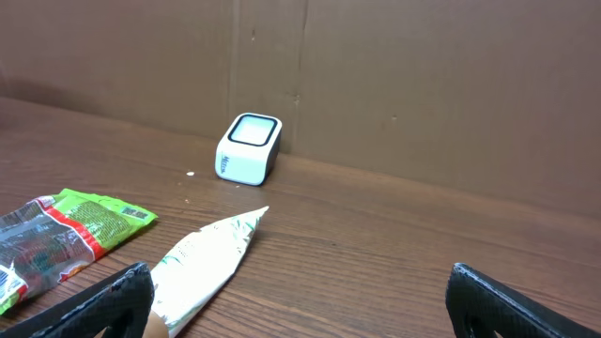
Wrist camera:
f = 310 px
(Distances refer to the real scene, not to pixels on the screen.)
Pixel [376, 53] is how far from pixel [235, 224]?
roughly 15.9 inches

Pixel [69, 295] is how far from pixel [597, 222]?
roughly 31.8 inches

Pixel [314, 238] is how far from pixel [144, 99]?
roughly 21.6 inches

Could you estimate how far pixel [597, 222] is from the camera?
roughly 21.7 inches

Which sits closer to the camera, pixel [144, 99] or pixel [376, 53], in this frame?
pixel [376, 53]

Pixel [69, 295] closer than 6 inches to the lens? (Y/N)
N

